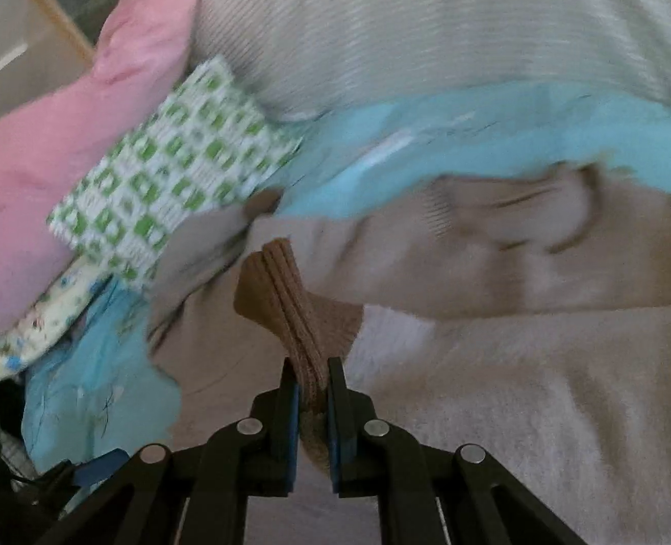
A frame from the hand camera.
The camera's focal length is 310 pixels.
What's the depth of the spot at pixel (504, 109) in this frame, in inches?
12.9
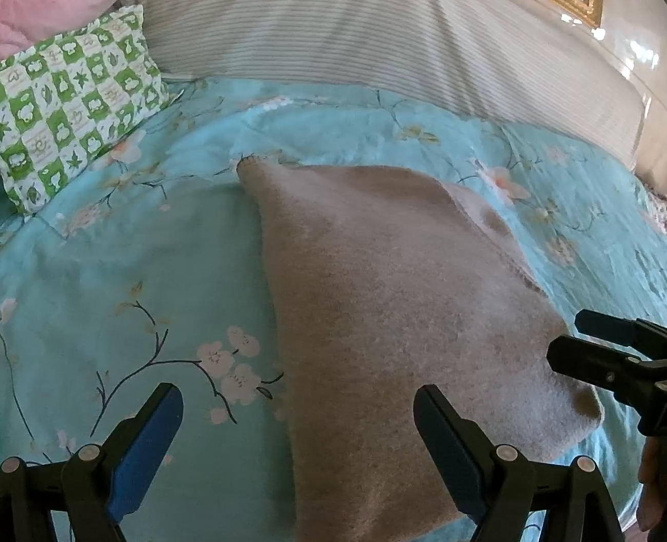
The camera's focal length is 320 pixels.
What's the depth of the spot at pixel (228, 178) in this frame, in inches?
13.4
